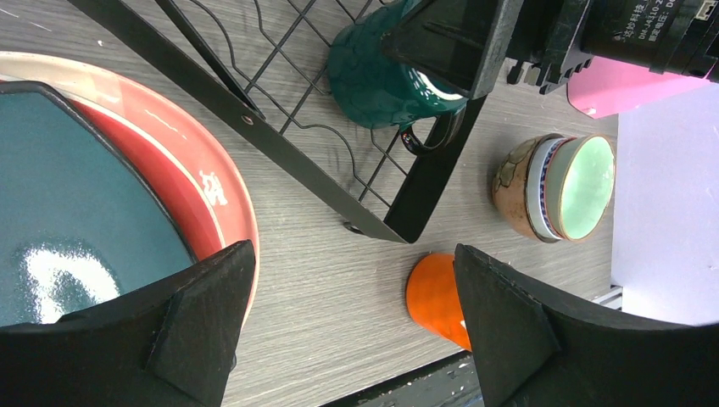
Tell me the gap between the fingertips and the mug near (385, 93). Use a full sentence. The straight-line distance between the gripper tips and the mug near (385, 93) is 147mm.
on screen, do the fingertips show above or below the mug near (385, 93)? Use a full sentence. The fingertips appear below the mug near (385, 93) in the photo.
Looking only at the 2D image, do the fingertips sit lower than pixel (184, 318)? No.
